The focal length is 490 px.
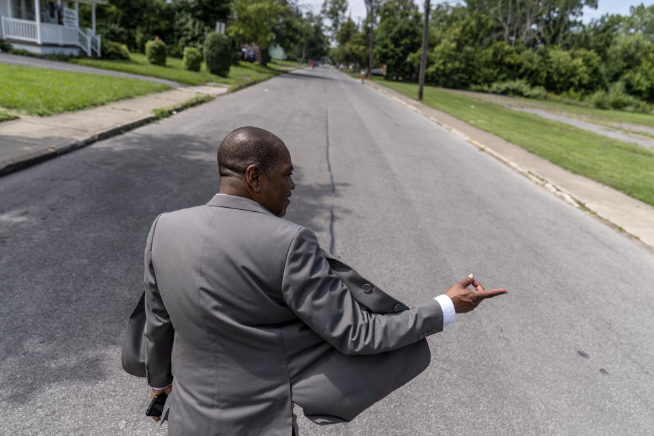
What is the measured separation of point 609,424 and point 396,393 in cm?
142

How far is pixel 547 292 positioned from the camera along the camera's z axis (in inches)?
201

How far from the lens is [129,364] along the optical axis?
2.08 m

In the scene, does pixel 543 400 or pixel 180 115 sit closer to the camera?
pixel 543 400

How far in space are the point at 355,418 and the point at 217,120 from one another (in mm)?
11302

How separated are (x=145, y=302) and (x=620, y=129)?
2953 cm

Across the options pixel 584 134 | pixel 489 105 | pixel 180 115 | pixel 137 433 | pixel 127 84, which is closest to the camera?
pixel 137 433

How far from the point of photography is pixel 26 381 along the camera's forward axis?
2.96m

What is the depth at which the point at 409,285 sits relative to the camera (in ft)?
15.9

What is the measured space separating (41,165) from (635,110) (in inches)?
2092

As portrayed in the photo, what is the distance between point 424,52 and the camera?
30078mm

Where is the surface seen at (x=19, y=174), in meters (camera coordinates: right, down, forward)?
(-4.42, -0.63, 6.96)

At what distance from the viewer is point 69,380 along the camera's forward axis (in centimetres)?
303

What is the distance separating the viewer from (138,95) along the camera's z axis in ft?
51.1

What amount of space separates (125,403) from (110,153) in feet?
21.7

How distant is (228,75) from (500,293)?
29978 mm

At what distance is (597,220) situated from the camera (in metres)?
8.42

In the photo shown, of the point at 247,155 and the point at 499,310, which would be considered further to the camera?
the point at 499,310

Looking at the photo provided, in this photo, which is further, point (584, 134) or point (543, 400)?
point (584, 134)

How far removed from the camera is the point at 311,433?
9.53ft

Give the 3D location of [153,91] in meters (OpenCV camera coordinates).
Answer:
(-6.03, -4.40, 16.88)

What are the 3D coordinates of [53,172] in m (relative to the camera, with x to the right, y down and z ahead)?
(-4.06, -0.68, 7.20)

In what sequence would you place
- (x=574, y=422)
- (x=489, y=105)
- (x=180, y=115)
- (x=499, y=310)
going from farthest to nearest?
1. (x=489, y=105)
2. (x=180, y=115)
3. (x=499, y=310)
4. (x=574, y=422)
